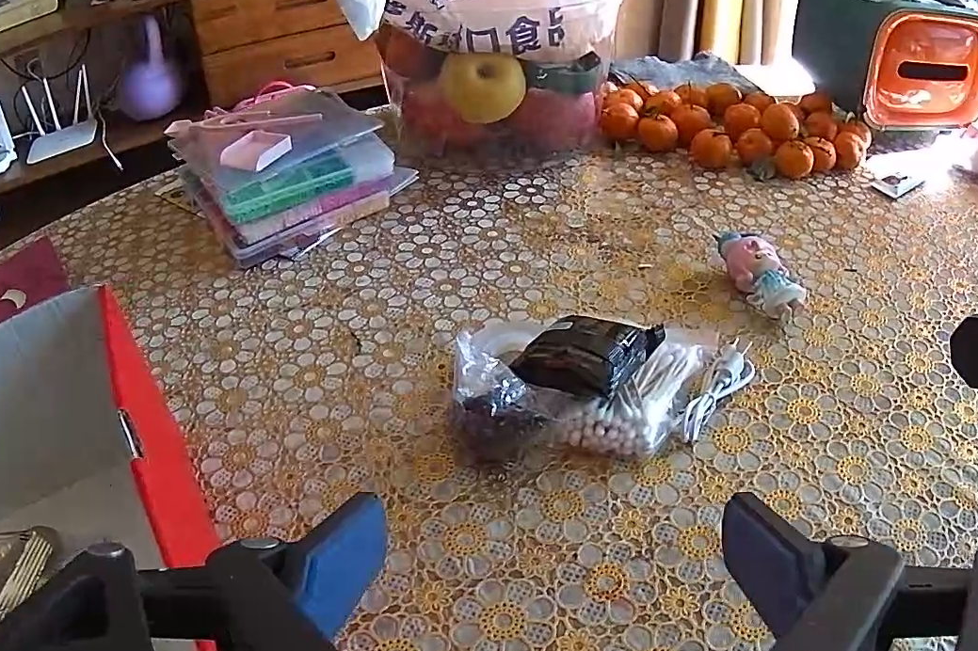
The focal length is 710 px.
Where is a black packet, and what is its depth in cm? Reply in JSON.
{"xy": [580, 357], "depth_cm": 33.8}
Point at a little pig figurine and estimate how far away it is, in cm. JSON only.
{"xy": [752, 263], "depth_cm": 43.0}
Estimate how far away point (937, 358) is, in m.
0.401
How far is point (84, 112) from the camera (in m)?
1.456
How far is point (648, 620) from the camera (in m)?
0.282
